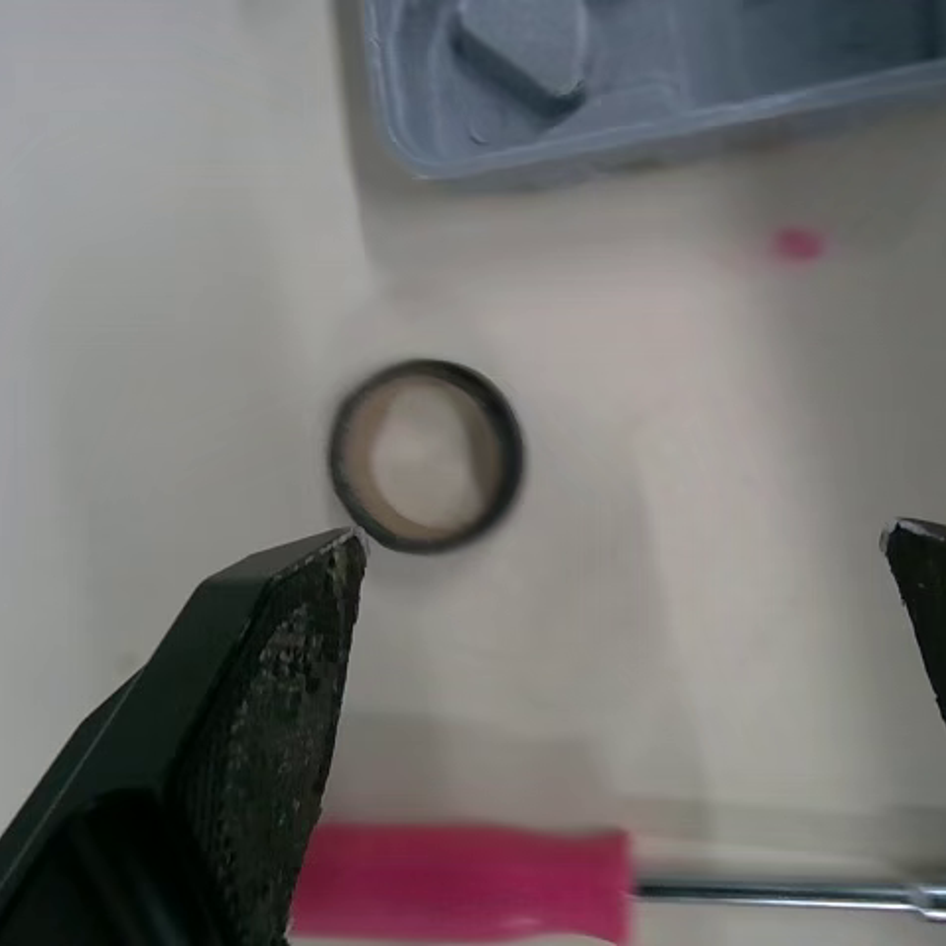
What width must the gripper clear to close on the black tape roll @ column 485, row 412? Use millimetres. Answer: 43 mm
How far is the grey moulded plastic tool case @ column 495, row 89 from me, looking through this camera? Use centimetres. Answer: 14.7 cm
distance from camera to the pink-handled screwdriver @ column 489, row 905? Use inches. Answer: 5.9 in
